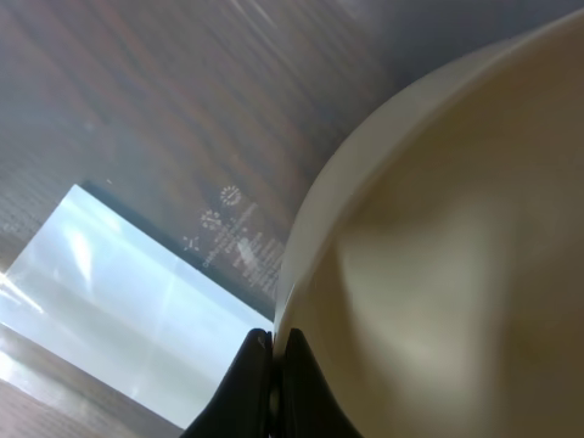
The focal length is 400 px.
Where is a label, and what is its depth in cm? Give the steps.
Location: (123, 319)
Endpoints: (86, 371), (171, 252)
Size in the image = √((171 - 86)² + (371 - 252)²) = 146 px
Real size ≈ 7.2 cm
Depth = focal length · real size / size in the image = 400 · 7.2 / 146 = 19.7 cm
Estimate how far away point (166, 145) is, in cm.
17.9
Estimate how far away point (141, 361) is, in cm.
19.4
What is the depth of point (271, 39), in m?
0.179
